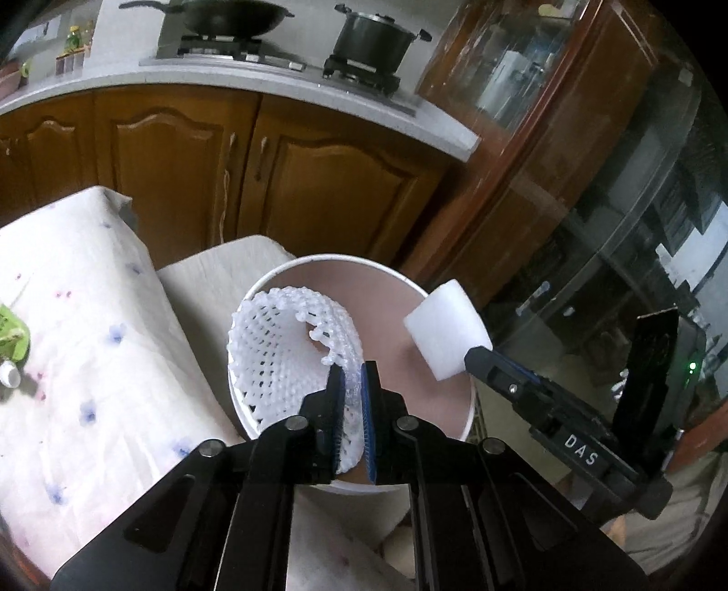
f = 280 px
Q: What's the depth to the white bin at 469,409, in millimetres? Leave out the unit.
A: 199
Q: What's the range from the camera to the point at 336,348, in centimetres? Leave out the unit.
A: 12.9
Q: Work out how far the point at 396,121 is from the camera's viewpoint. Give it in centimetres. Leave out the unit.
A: 47.6
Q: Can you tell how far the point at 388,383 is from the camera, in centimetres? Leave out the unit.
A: 31.7
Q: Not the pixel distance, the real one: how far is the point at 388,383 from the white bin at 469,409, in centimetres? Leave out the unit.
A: 12.8
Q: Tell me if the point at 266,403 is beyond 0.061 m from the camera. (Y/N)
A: Y.
